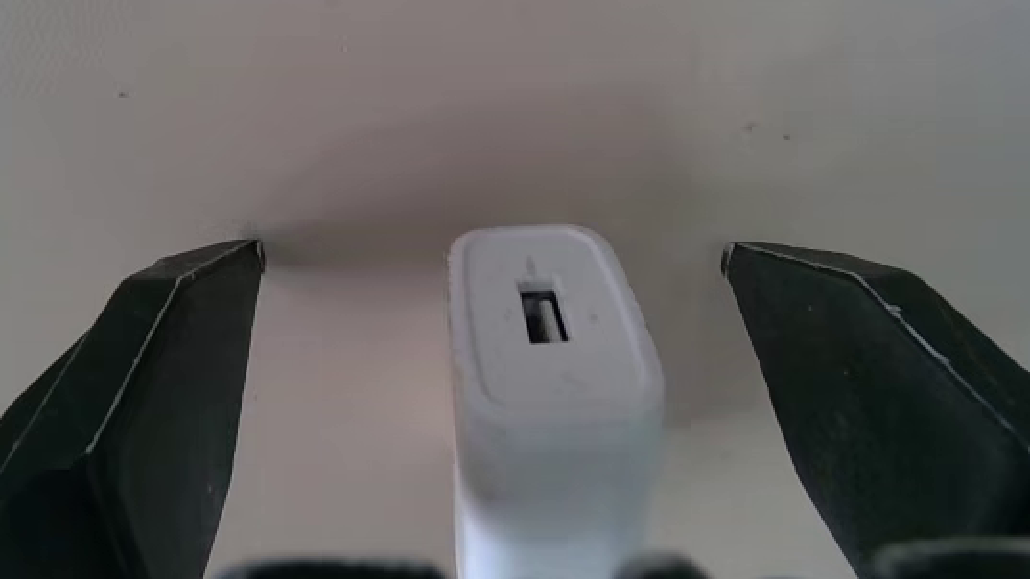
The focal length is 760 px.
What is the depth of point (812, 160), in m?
0.11
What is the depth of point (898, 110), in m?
0.10
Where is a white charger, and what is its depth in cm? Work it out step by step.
Location: (551, 390)
Edge pixels: (454, 426), (659, 420)
Apparent size = √((659 − 454)² + (426 − 420)²) = 205 px
True size ≈ 2.1 cm
Depth = focal length × true size / apparent size = 760 × 2.1 / 205 = 7.8 cm
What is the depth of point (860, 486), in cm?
7.5
